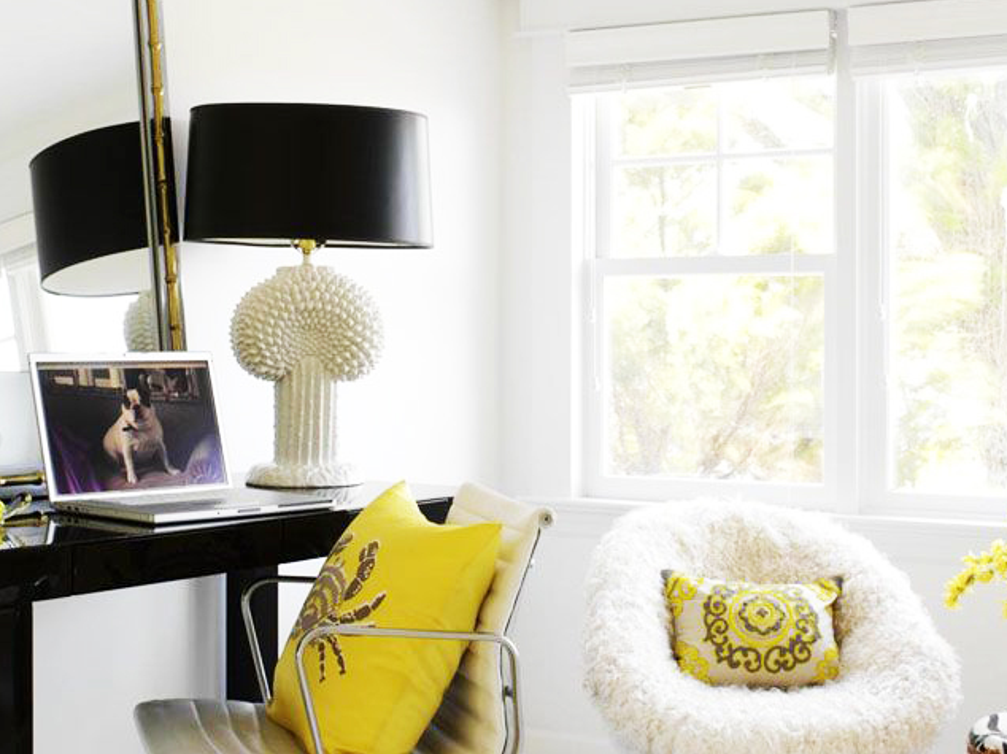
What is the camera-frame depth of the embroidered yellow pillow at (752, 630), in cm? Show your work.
Edge pixels: (668, 627), (838, 635)
Physical span across the view ≈ 37.7 cm
Span in pixels = √((838 - 668)² + (635 - 627)²) = 170 px
Focal length ≈ 1640 px
Distance from the camera = focal length · physical span / span in pixels = 1640 · 37.7 / 170 = 363.7 cm
